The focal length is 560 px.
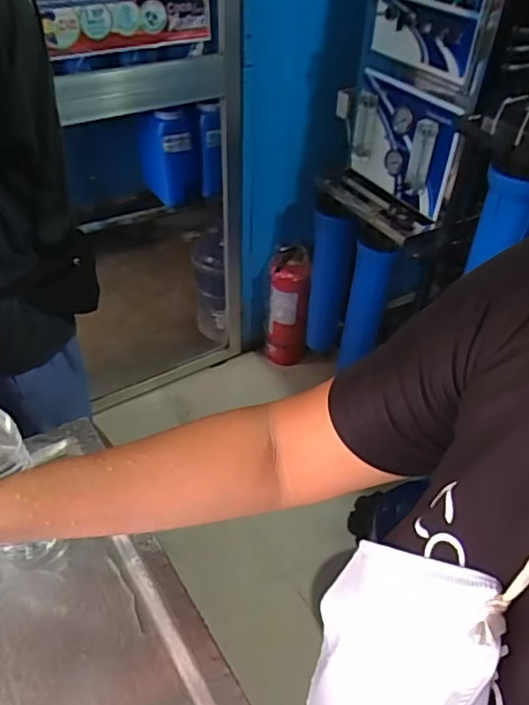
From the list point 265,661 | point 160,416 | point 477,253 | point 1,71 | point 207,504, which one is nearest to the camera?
point 207,504

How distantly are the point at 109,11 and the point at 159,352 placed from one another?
1193mm

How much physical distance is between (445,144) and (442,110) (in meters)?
0.076

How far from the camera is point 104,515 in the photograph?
0.386 m

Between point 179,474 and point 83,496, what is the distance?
2.59 inches

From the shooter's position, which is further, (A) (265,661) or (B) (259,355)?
(B) (259,355)

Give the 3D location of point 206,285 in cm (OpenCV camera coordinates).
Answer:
(-20.8, -23.9, 202.3)

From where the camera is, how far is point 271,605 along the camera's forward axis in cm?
138.9

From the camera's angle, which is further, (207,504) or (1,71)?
(1,71)

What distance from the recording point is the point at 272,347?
2.045 meters

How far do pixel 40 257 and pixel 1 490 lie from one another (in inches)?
23.05

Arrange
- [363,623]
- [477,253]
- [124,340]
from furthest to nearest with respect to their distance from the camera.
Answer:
[124,340] > [477,253] > [363,623]

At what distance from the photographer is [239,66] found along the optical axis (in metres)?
1.444

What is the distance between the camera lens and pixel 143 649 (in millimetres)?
491

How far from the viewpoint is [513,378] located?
0.887ft

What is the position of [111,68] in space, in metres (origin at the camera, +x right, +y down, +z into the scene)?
(-0.339, -0.628, 1.260)

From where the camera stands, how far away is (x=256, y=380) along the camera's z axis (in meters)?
2.021

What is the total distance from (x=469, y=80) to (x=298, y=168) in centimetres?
64.6

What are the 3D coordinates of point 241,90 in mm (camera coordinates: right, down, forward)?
(-61, -693, 1508)

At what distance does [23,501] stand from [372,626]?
0.749 feet

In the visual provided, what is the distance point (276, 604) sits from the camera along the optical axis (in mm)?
1392

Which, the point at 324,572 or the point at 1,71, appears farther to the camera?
the point at 324,572

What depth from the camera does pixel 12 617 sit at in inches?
20.08
